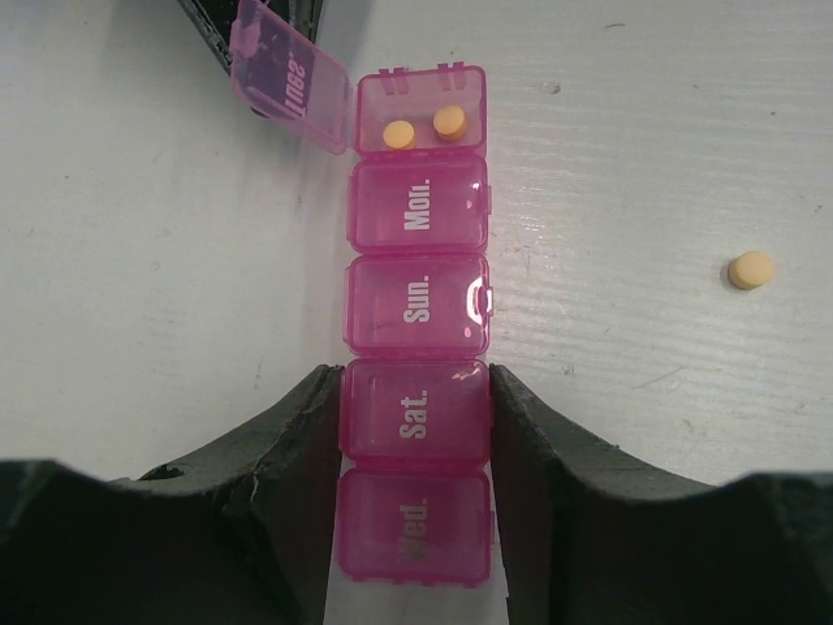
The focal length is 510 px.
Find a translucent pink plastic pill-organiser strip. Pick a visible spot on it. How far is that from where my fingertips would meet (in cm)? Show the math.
Where the fingertips would meet: pixel (417, 379), depth ≈ 14.9 cm
Translucent pink plastic pill-organiser strip: pixel (414, 513), depth ≈ 12.8 cm
Ahead = object depth - fingertip depth = 12.8 - 14.9 = -2.1 cm
Right of the fingertips ≈ -0.1 cm
Down from the fingertips ≈ 3.1 cm
Total distance = √(ahead² + right² + down²) = √((-2.1)² + (-0.1)² + 3.1²) = 3.7 cm
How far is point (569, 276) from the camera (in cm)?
15.6
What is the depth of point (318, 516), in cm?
10.9
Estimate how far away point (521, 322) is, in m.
0.155
